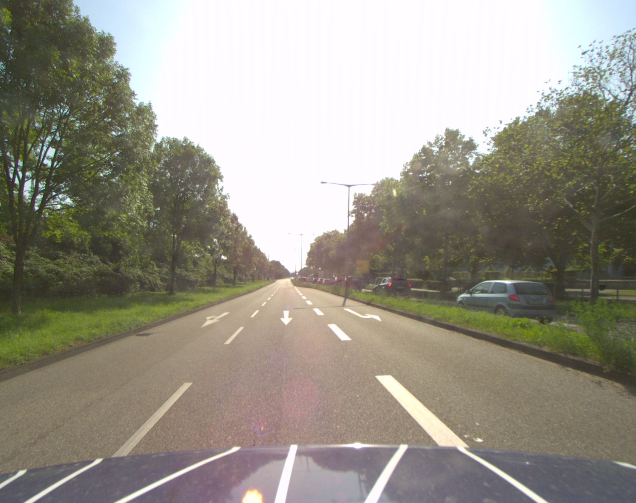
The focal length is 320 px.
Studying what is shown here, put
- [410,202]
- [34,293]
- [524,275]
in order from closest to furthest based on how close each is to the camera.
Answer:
[34,293], [410,202], [524,275]

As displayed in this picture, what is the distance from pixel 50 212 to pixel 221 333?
792cm

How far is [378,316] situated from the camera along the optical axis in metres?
13.7

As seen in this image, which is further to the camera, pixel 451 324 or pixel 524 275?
pixel 524 275

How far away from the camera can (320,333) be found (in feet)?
32.0

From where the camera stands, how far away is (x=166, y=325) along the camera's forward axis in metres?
11.7

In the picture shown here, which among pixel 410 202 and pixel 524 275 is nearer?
pixel 410 202

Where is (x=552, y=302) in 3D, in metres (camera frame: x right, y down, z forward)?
(6.85, 1.54, 10.01)

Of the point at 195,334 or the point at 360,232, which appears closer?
the point at 195,334

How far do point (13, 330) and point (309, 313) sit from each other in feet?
35.2

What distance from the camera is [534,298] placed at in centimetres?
1011

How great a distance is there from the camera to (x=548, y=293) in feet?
35.0

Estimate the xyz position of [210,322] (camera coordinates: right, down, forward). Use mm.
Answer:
(-4360, 2848, 12592)

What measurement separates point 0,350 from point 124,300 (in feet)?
44.5

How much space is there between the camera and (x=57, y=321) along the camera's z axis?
32.5 ft

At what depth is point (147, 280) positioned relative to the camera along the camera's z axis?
24841 millimetres

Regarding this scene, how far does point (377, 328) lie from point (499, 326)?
11.3 ft

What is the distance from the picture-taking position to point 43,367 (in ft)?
18.5

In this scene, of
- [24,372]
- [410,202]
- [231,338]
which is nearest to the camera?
[24,372]

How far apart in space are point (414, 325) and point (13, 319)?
12589 millimetres

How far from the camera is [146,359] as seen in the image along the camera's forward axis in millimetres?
6707

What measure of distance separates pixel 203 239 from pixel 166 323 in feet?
41.7

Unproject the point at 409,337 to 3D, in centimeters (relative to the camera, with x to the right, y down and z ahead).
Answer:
(245, 236, 885)
